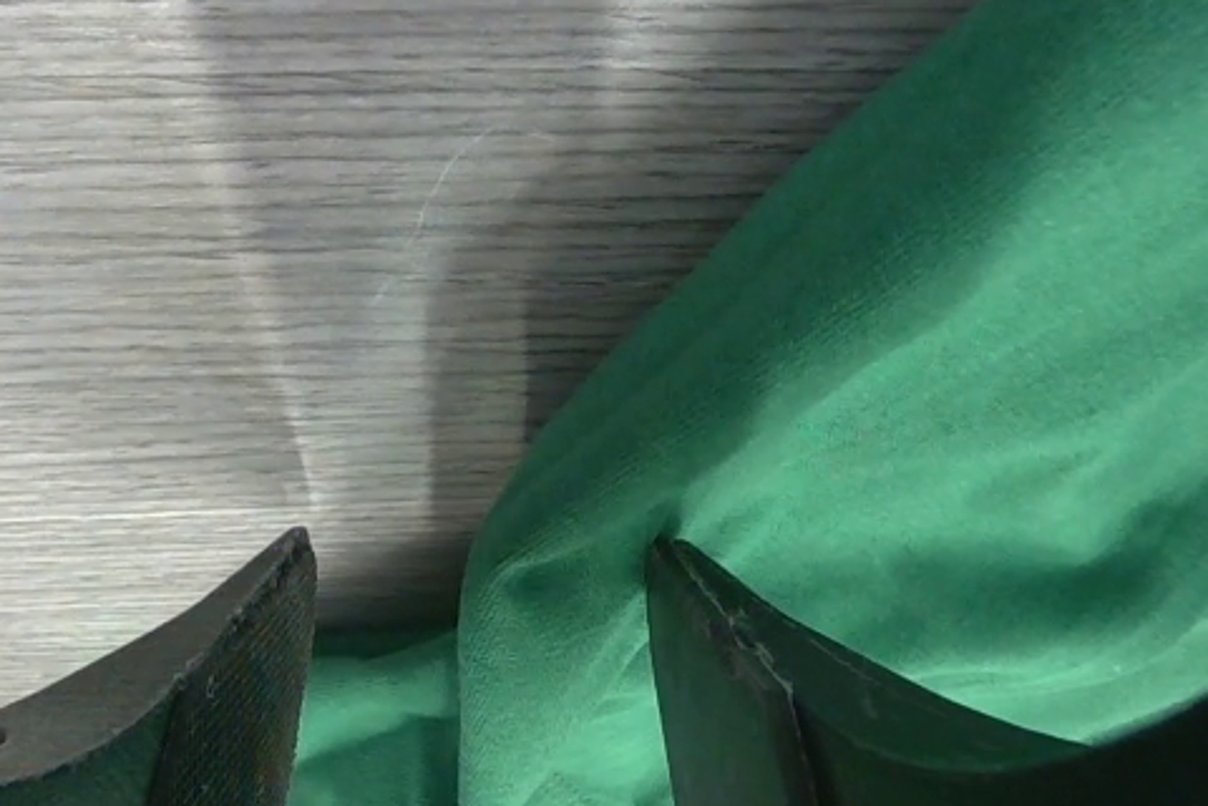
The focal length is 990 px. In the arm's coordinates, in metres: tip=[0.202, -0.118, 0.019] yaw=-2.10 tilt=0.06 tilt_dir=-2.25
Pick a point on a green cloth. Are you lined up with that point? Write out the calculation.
Green cloth: pixel (975, 396)
Where the gripper would land: (488, 547)
Offset right in the picture ≈ 0.064 m
Offset up in the picture ≈ 0.029 m
Picture right, in the arm's axes = (cos(yaw), sin(yaw)) = (cos(-2.10), sin(-2.10)) = (-0.505, -0.863)
Picture up, in the arm's axes = (-sin(yaw), cos(yaw)) = (0.863, -0.505)
Move = offset right × picture right + offset up × picture up = 0.064 × (-0.505, -0.863) + 0.029 × (0.863, -0.505) = (-0.007, -0.070) m
New position = tip + move = (0.202, -0.118) + (-0.007, -0.070) = (0.195, -0.188) m
Length of the move = √((-0.007)² + (-0.070)²) = 0.070 m
Lined up (within 0.02 m)? 0.070 ≥ 0.02, so no
